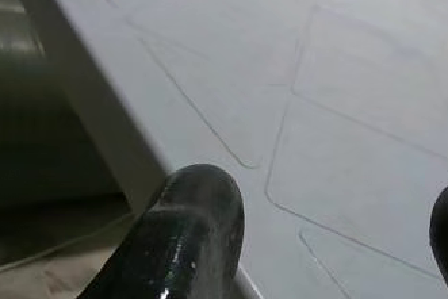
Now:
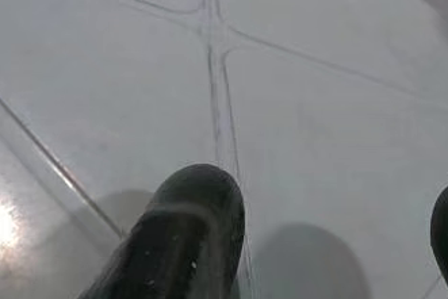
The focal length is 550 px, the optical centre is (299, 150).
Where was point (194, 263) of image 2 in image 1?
on the gripper
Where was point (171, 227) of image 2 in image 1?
on the gripper
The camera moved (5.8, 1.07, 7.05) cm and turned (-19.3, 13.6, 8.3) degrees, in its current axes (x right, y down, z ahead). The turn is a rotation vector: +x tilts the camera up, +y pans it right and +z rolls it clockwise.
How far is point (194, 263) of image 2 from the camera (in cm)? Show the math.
Same point in image 1: it moves with the camera, so can't triangulate
Depth: about 7.1 cm
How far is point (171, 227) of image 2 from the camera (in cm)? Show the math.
Same point in image 1: it moves with the camera, so can't triangulate
Depth: about 7.4 cm
